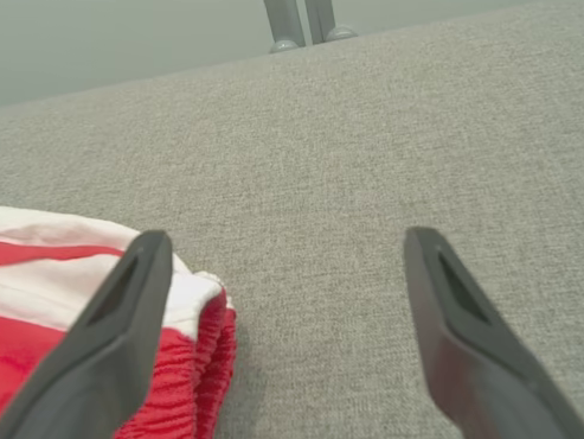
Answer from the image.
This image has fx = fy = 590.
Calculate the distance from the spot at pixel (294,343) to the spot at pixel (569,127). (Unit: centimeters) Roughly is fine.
The distance separating the spot at pixel (294,343) and the spot at pixel (569,127) is roughly 15cm.
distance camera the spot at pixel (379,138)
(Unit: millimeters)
The estimated depth of the spot at pixel (379,138) from the camera is 270mm.
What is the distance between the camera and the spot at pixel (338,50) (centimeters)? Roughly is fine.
Relative to the camera, the spot at pixel (338,50) sits at a depth of 37cm.
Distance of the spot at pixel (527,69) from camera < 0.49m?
yes
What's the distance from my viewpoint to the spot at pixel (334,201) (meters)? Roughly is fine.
In camera coordinates, the spot at pixel (334,201) has a depth of 0.24m.
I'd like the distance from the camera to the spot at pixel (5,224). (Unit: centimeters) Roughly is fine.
The estimated depth of the spot at pixel (5,224) from the camera is 25cm.
